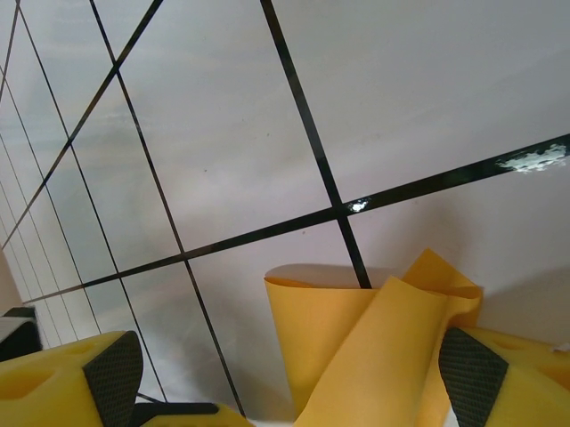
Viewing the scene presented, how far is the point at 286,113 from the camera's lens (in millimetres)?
109

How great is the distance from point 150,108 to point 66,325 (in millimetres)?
365

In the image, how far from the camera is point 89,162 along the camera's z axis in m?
0.229

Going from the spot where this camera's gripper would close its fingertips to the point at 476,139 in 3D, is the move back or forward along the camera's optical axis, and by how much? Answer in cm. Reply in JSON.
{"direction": "back", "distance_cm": 1.7}

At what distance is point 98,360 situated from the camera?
0.075 metres

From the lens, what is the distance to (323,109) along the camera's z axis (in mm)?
99

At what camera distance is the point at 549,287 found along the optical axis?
0.074 metres

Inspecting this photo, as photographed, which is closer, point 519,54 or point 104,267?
point 519,54

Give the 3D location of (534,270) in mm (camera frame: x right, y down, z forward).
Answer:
(54, 12, 75)

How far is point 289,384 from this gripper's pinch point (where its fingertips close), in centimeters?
5.9

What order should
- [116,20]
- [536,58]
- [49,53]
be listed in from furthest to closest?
1. [49,53]
2. [116,20]
3. [536,58]

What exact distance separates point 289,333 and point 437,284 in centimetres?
6.1

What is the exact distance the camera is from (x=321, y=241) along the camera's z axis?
0.113 m

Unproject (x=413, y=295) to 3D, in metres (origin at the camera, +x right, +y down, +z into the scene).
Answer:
(0.033, 0.020, 0.089)

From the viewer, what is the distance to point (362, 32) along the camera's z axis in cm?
8.6

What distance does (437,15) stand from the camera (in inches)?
2.93

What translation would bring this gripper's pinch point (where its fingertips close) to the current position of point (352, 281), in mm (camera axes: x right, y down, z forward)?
(19, -15, 16)

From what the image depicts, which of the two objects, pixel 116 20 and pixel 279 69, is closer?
pixel 279 69

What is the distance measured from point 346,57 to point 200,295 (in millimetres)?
130

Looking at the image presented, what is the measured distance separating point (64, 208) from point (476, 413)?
12.49 inches

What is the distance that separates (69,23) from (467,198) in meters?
0.224

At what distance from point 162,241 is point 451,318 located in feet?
0.483

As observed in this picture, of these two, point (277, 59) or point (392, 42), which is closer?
point (392, 42)

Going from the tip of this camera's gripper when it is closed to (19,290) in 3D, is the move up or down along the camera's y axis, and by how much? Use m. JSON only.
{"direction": "down", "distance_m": 0.092}

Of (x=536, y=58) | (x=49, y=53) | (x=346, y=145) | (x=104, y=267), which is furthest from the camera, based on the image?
(x=104, y=267)

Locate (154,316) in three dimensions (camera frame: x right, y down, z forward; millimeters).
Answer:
(-83, 63, 223)

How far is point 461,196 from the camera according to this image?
8.1 centimetres
